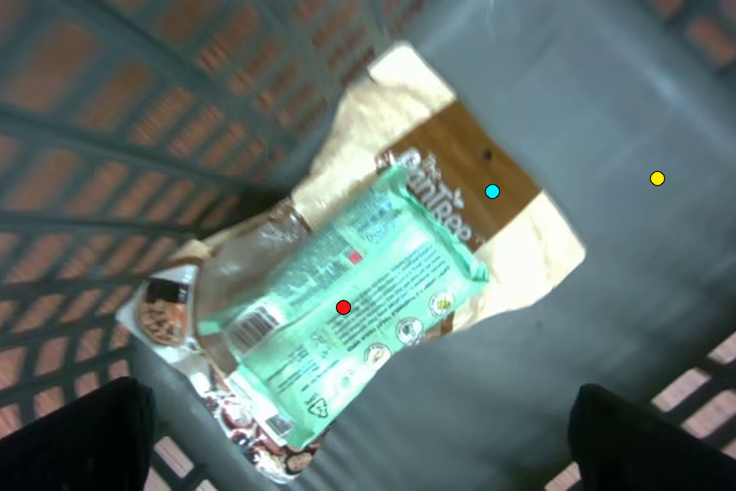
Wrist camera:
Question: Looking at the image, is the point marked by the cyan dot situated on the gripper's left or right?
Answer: Right, that's it.

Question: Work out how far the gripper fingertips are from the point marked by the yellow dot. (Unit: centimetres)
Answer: Close to 22.7cm.

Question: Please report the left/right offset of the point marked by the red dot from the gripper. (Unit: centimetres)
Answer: Best guess: 0.6cm left.

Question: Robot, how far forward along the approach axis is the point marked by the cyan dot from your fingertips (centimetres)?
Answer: Around 14.6cm forward.

